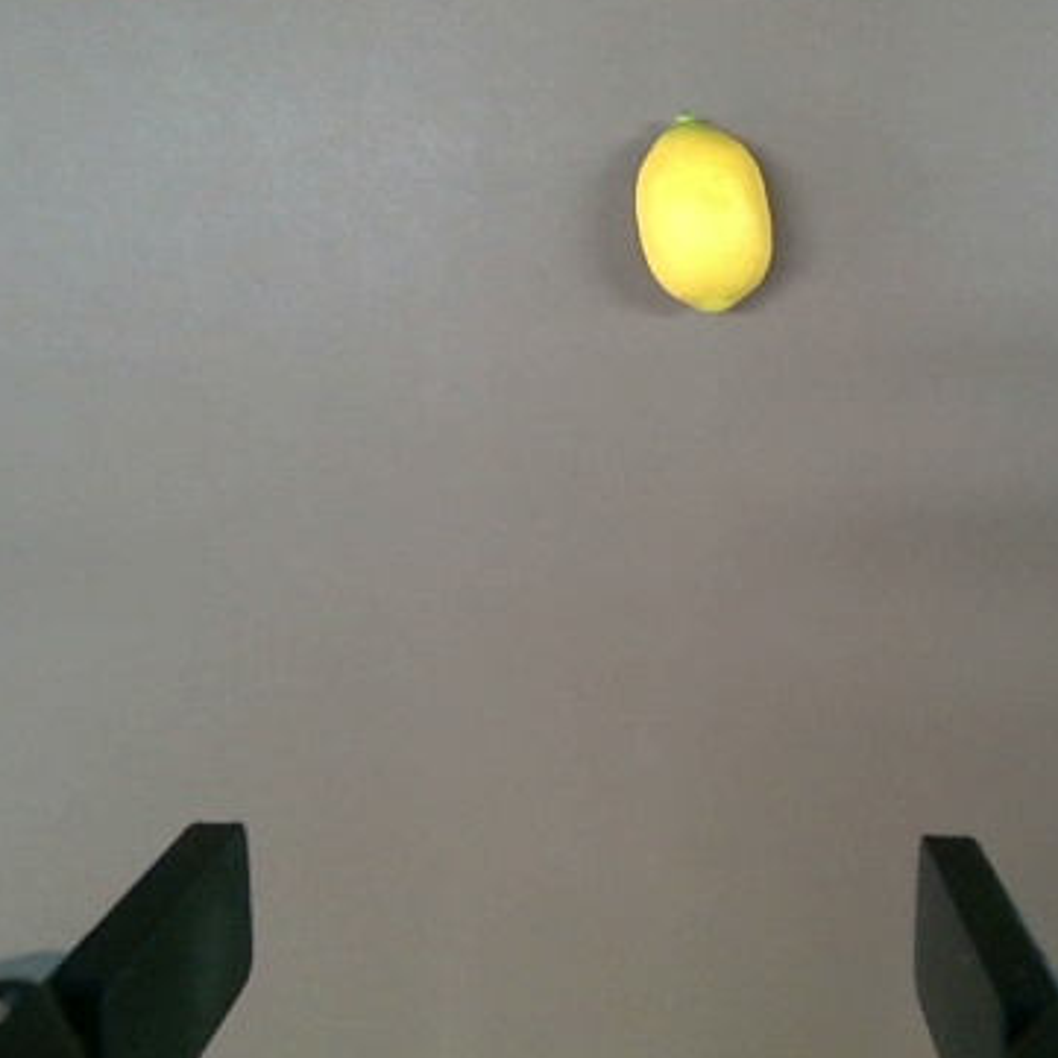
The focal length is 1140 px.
Question: Measure the width of the lemon from the image. Tell me briefly.
Answer: Probably around 5.8 centimeters.

Question: What's the depth of the lemon in this frame? Tell me briefly.
Answer: Roughly 51.2 centimeters.

Question: Actual length of the lemon, please. Tell me briefly.
Answer: Best guess, 9.2 centimeters.

